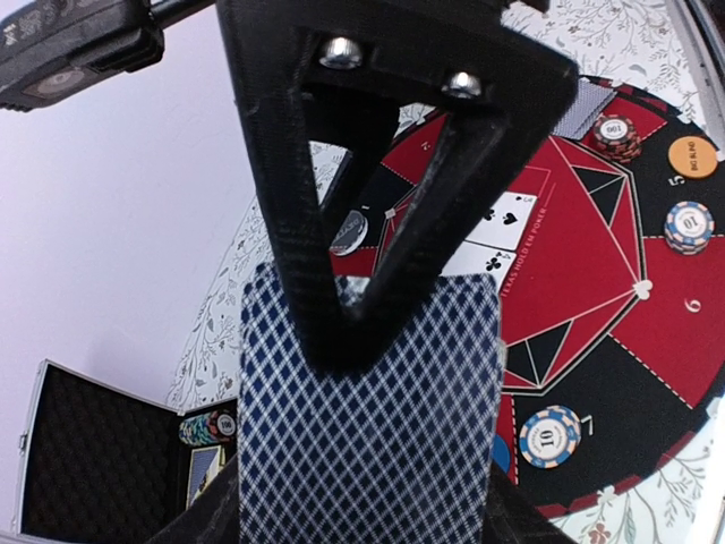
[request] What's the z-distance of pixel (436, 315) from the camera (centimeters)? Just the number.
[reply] 7
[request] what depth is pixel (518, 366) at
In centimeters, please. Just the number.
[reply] 28
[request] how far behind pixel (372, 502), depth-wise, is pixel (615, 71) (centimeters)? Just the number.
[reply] 27
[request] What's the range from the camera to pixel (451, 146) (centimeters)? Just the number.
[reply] 7
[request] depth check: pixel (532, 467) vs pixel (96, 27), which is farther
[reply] pixel (532, 467)
